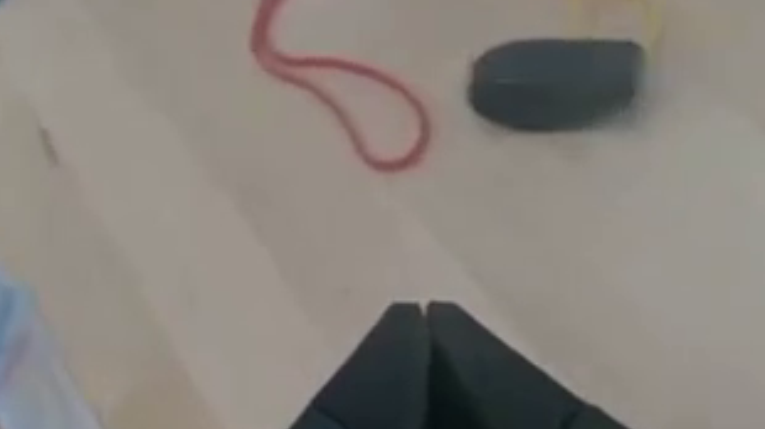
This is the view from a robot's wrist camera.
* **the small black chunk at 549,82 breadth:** 2.7 cm.
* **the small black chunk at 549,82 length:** 5.0 cm.
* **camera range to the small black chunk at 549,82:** 24.5 cm.
